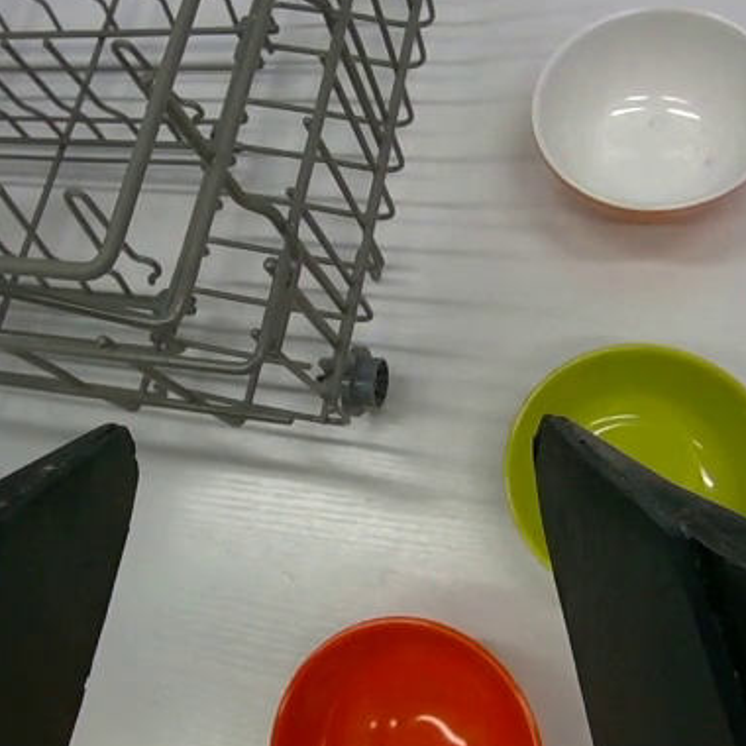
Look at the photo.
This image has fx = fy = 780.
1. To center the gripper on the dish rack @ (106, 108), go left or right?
Left for the dish rack @ (106, 108).
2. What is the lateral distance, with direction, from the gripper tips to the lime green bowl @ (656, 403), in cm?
14.4 centimetres to the right.
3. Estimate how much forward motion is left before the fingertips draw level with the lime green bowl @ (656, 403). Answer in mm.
128 millimetres in the pointing direction.
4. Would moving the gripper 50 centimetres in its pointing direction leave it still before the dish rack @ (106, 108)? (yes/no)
no
